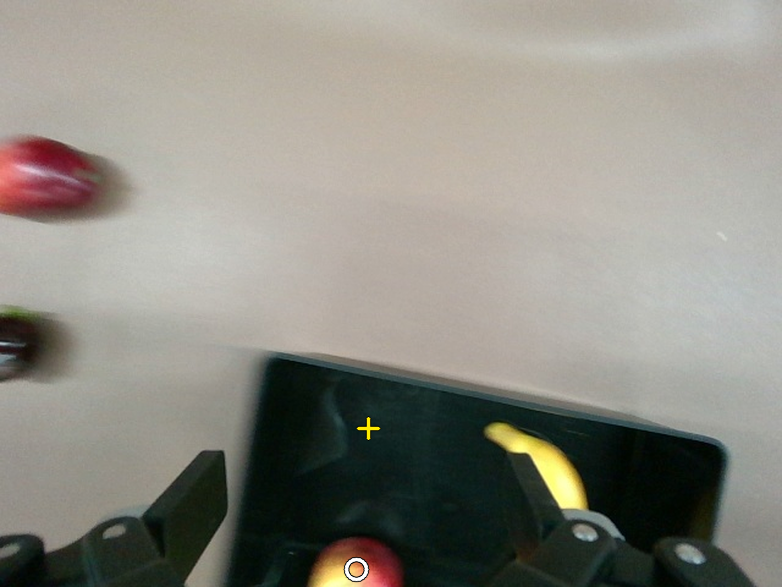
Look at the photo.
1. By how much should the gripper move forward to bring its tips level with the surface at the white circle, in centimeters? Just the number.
18.2
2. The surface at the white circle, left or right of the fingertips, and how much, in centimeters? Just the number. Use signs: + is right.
-2.0
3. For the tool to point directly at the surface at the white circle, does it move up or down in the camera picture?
down
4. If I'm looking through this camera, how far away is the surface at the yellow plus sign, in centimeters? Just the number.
41.7
